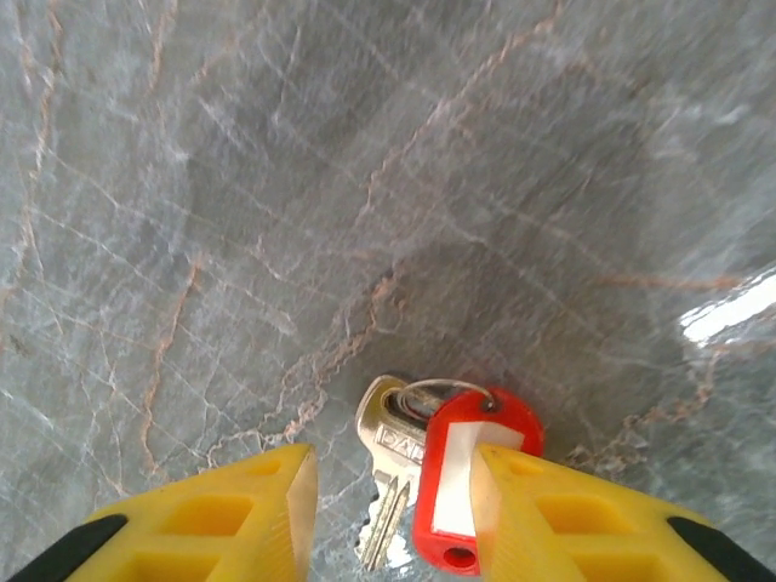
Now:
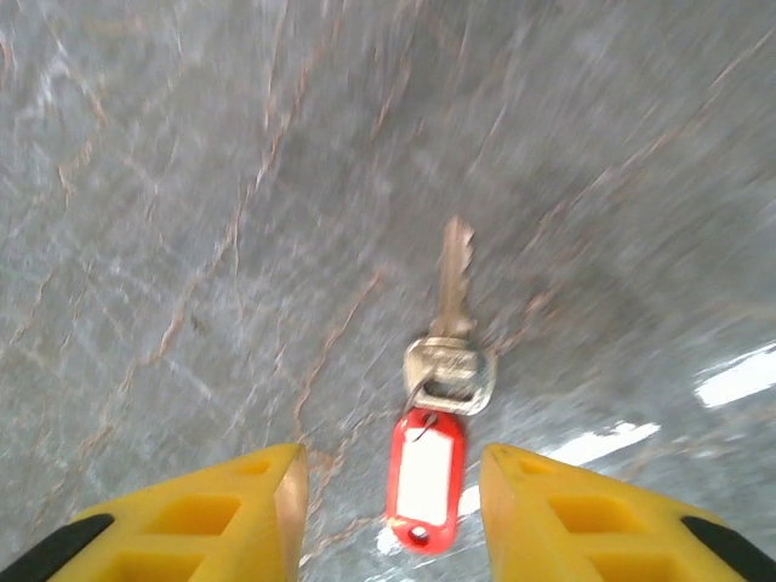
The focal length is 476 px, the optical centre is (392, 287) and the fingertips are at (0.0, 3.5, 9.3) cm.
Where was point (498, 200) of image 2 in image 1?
[314, 157]
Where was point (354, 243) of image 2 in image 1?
[160, 231]
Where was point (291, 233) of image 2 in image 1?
[90, 225]
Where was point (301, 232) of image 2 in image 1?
[100, 223]
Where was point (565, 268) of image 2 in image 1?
[408, 243]
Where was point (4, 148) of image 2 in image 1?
out of view
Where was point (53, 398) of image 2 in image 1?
out of view
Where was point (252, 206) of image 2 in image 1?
[40, 197]
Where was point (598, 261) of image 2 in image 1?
[447, 229]
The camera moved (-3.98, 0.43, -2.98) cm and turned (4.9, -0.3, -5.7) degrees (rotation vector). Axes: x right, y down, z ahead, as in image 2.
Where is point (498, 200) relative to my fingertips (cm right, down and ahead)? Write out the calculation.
In image 1: (314, 157)
Lens distortion: small
Without the rotation = (314, 157) rotated by (-4.9, 0.3, 5.7) degrees = (329, 193)
Shift in x = 329 - 498 = -169 px
Pixels from centre = 329 - 392 = -63 px
Depth = (focal length * move right - pixels from centre * move ahead) / shift = (476 * (-3.98) - (-63) * (-2.98)) / (-169) = (-1894.48 - 187.74) / (-169) = -2082.22 / (-169) = 12.3 cm
Right of the camera = (x - centre x) * depth / focal length = (498 - 392) * 12.3 / 476 = 2.7 cm
Down from the camera = (y - centre y) * depth / focal length = (200 - 287) * 12.3 / 476 = -2.2 cm
From the fingertips = (right, down, depth) - fingertips = (2.7, -2.2, 12.3) - (0.0, 3.5, 9.3) = (2.7, -5.7, 3.0) cm
Between the fingers? no
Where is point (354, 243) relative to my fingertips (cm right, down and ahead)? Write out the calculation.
In image 1: (160, 231)
Lens distortion: small
Without the rotation = (160, 231) rotated by (-4.9, 0.3, 5.7) degrees = (170, 250)
Shift in x = 170 - 354 = -184 px
Pixels from centre = 170 - 392 = -222 px
Depth = (focal length * move right - pixels from centre * move ahead) / shift = (476 * (-3.98) - (-222) * (-2.98)) / (-184) = (-1894.48 - 661.56) / (-184) = -2556.04 / (-184) = 13.9 cm
Right of the camera = (x - centre x) * depth / focal length = (354 - 392) * 13.9 / 476 = -1.1 cm
Down from the camera = (y - centre y) * depth / focal length = (243 - 287) * 13.9 / 476 = -1.3 cm
From the fingertips = (right, down, depth) - fingertips = (-1.1, -1.3, 13.9) - (0.0, 3.5, 9.3) = (-1.1, -4.8, 4.6) cm
Between the fingers? no
